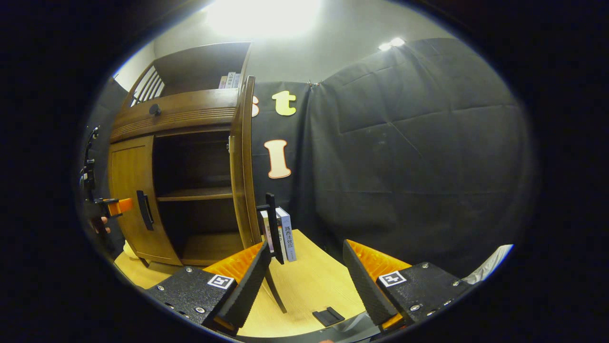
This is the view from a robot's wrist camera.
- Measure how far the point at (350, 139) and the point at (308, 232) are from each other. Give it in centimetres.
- 84.6 centimetres
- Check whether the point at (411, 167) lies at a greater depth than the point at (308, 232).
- no
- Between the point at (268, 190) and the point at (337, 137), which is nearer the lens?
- the point at (337, 137)
